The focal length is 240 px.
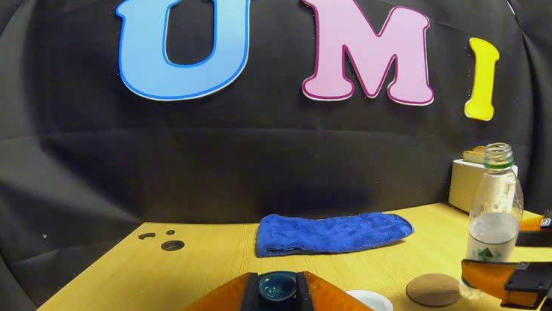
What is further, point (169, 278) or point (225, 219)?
point (225, 219)

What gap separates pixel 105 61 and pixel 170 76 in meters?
0.175

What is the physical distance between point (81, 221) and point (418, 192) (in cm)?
93.5

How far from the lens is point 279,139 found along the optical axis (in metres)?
0.500

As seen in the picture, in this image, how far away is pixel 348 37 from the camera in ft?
1.464

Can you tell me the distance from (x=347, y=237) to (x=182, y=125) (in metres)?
0.436

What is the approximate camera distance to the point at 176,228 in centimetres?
54.8

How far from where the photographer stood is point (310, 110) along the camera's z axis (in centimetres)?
48.6

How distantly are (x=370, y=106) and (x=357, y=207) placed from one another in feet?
0.946

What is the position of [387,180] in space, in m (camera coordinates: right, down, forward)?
(0.285, 0.069, 0.560)

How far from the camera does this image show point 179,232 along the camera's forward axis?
52.6 centimetres

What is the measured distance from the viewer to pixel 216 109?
18.30 inches

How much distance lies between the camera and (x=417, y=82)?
0.481 metres

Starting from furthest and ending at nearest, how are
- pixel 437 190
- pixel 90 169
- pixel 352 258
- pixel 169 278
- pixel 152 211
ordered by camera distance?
pixel 437 190, pixel 152 211, pixel 90 169, pixel 352 258, pixel 169 278

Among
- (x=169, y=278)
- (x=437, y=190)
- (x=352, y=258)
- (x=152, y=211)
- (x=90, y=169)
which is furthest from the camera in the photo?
(x=437, y=190)

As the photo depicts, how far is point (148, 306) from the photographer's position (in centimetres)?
24.0

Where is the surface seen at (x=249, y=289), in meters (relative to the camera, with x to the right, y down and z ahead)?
(-0.014, 0.083, 0.112)

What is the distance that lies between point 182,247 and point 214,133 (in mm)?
286

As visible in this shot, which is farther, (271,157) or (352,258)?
(271,157)

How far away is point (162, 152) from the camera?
1.572 ft

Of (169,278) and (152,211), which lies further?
(152,211)

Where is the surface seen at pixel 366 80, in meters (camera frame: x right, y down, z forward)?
(0.196, -0.186, 0.473)

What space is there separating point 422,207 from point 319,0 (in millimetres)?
682
